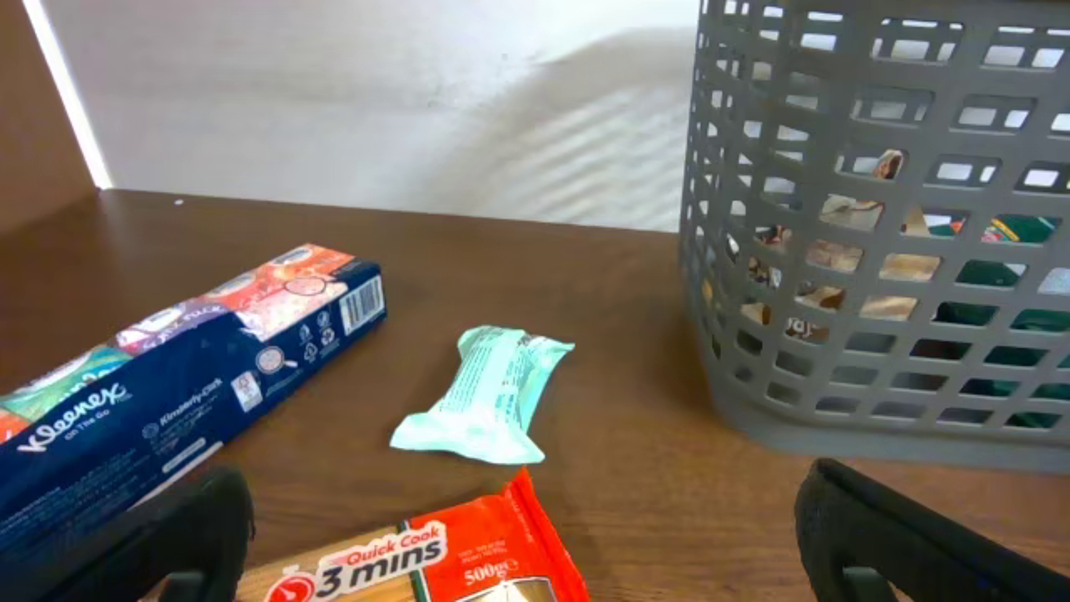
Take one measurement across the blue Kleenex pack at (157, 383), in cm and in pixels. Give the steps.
True size ≈ 8.5 cm
Edges: (120, 332), (210, 455)
Size in pixels = √((210 - 120)² + (455 - 332)²) = 152 px
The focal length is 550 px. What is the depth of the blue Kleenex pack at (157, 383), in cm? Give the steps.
Depth = focal length × true size / size in pixels = 550 × 8.5 / 152 = 30.8 cm
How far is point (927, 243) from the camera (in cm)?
22.9
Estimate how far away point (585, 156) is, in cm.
57.1
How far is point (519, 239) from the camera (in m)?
0.576
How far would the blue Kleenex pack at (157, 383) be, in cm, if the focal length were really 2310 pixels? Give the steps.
Depth = focal length × true size / size in pixels = 2310 × 8.5 / 152 = 129.2 cm
